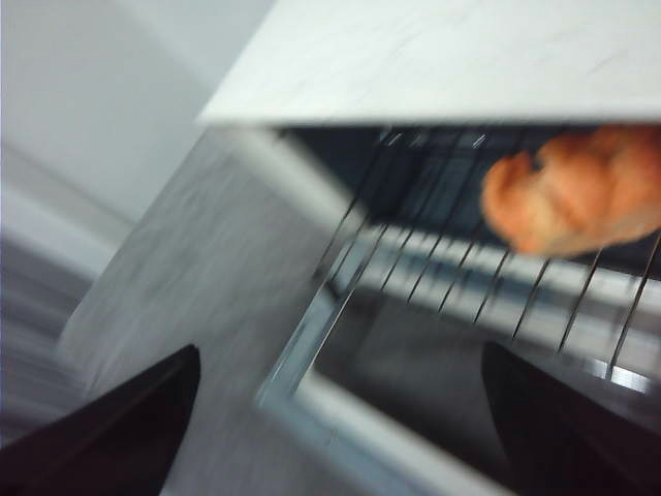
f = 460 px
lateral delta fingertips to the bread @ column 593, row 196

About 11.4 cm to the right.

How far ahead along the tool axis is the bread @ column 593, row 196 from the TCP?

10.0 cm along the approach axis.

